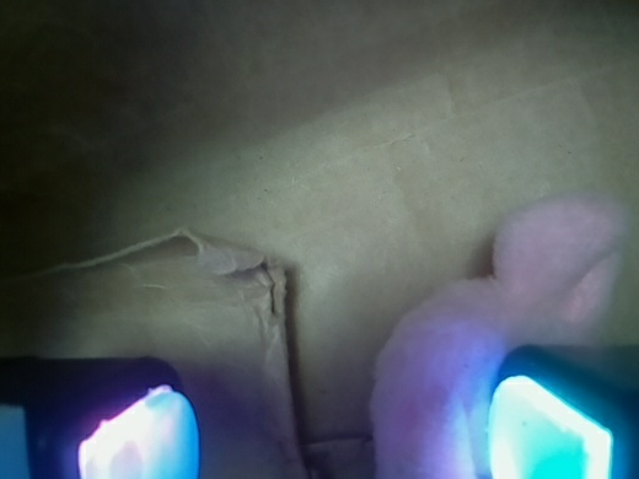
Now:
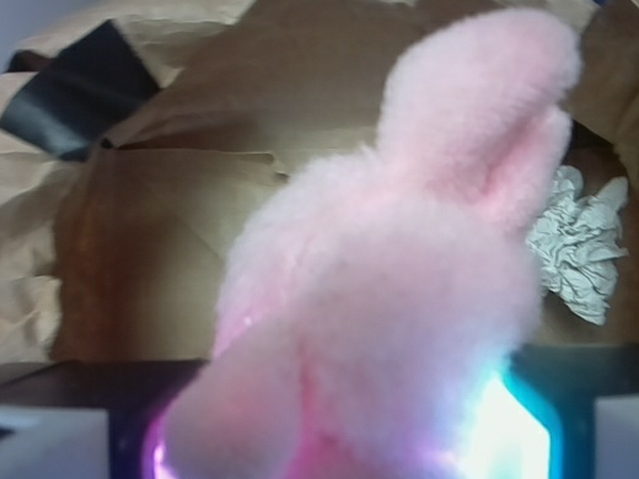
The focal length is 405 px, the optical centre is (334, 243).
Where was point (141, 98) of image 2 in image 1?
moved
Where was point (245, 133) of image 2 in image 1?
[131, 193]
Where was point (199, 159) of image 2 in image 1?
[51, 286]
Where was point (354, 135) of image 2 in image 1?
[366, 115]
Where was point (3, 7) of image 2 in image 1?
out of view
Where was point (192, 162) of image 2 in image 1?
[41, 298]
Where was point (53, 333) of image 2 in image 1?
out of view
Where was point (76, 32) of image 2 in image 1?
out of view
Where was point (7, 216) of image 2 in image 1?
out of view
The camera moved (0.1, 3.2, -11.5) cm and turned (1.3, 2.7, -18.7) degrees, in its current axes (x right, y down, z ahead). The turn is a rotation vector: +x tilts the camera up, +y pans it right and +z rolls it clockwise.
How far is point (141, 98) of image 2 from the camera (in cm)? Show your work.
Same point in image 1: it moved, so can't triangulate
Depth by eye ≈ 11.1 cm
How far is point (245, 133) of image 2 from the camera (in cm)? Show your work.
Same point in image 1: (131, 193)
Lens distortion: small
With the camera's turn undone = (131, 193) rotated by (-1.3, -2.7, 18.7) degrees = (134, 134)
Shift in x = 134 − 245 = -111 px
Pixels from centre = 134 − 334 = -200 px
Depth = (focal length × move right − pixels from centre × move ahead) ÷ shift = (405 × 0.1 − (-200) × (-11.5)) ÷ (-111) = (40.5 − 2300) ÷ (-111) = -2259.5 ÷ (-111) = 20.4 cm
